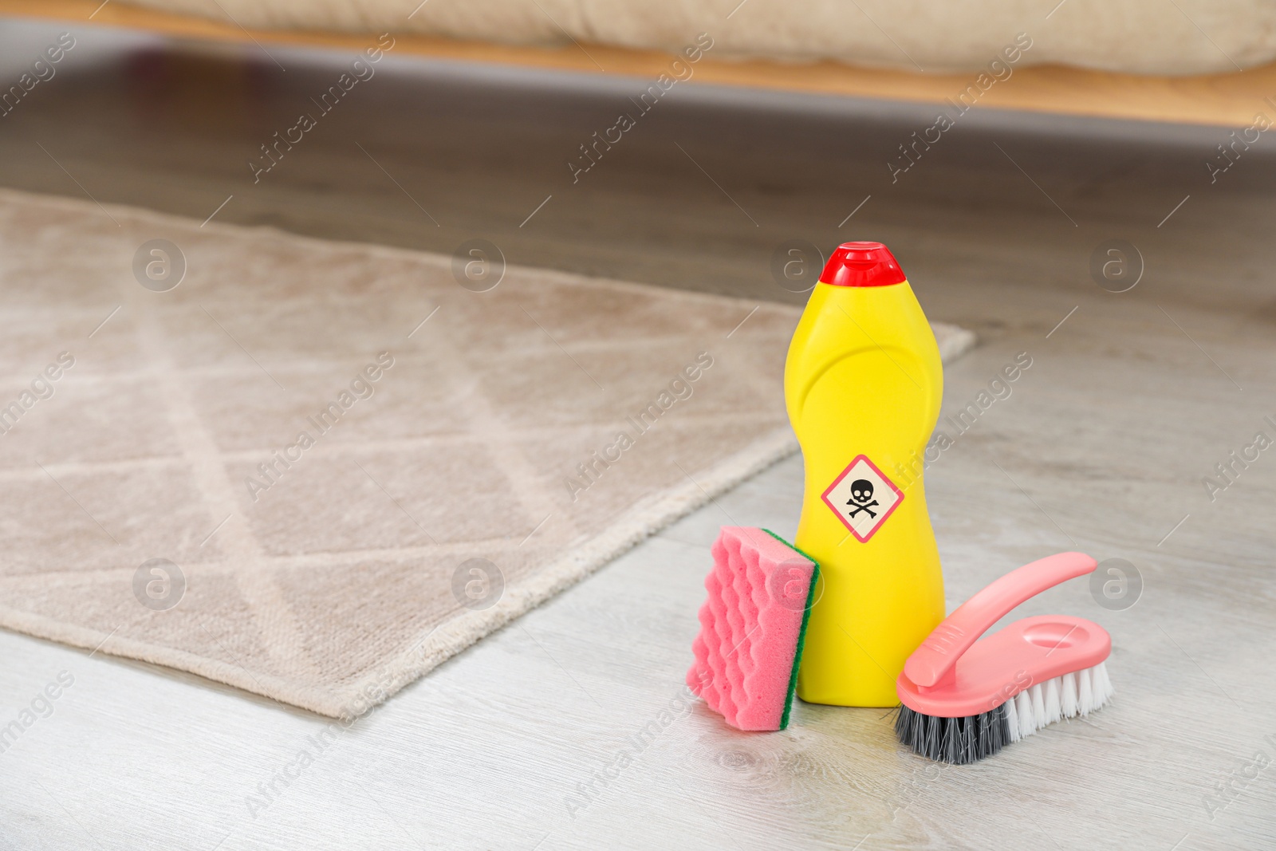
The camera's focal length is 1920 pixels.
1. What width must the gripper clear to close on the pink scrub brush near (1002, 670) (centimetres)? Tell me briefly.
Close to 6 cm.
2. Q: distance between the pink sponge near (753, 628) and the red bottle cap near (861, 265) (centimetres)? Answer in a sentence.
My estimate is 16 cm.
